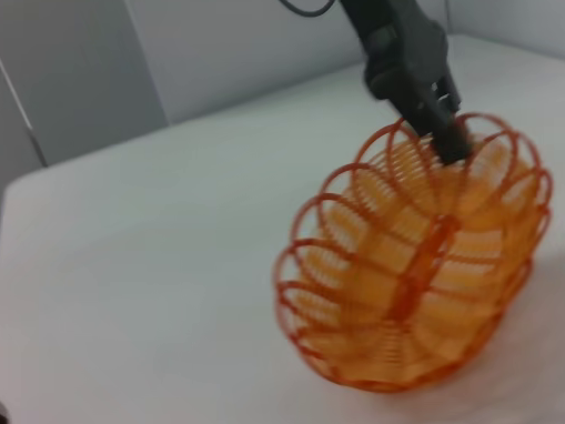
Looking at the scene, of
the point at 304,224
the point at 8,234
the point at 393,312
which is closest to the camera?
the point at 393,312

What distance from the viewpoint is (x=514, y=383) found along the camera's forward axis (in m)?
0.33

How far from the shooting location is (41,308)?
511 millimetres

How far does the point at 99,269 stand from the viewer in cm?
54.4

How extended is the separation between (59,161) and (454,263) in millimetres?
924

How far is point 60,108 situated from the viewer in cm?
114.0

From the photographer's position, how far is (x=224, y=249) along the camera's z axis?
519 mm

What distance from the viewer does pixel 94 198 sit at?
26.98 inches

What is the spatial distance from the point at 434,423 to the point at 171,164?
468 millimetres

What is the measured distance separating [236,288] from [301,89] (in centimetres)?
43.5

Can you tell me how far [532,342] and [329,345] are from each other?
0.10 metres

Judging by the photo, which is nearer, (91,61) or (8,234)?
(8,234)

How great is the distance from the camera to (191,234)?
0.56m

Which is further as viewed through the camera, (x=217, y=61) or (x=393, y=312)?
(x=217, y=61)

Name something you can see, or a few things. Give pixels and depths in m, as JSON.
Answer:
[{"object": "grey wall", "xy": [210, 21], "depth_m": 0.827}, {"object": "basket", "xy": [416, 265], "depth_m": 0.389}]

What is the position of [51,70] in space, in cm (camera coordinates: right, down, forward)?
(-37.7, -23.2, 111.1)

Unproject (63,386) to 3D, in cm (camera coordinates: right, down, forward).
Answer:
(-13.3, 10.6, 41.6)

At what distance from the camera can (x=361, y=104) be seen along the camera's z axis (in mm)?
734
